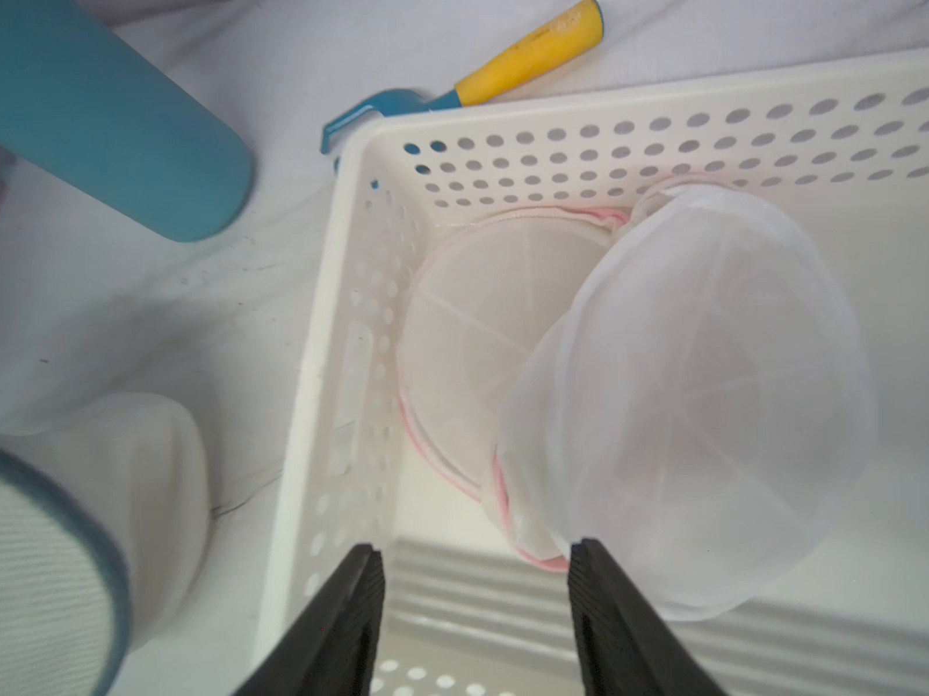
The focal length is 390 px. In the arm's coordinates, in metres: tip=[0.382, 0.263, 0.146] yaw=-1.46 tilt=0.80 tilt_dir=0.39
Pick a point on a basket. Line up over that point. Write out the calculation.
Basket: at (887, 146)
Spot straight below the gripper: (522, 523)
Offset right in the picture: about 0.162 m
Offset up in the picture: about 0.146 m
Picture right, in the arm's axes = (cos(yaw), sin(yaw)) = (cos(-1.46), sin(-1.46)) = (0.111, -0.994)
Picture up, in the arm's axes = (-sin(yaw), cos(yaw)) = (0.994, 0.111)
Move = offset right * picture right + offset up * picture up = 0.162 * (0.111, -0.994) + 0.146 * (0.994, 0.111) = (0.163, -0.145) m
Goal = tip + move = (0.382, 0.263) + (0.163, -0.145) = (0.545, 0.118) m
Length of the move = sqrt(0.163^2 + (-0.145)^2) = 0.218 m
Lined up before the move (within 0.02 m)? 0.218 >= 0.02, so no
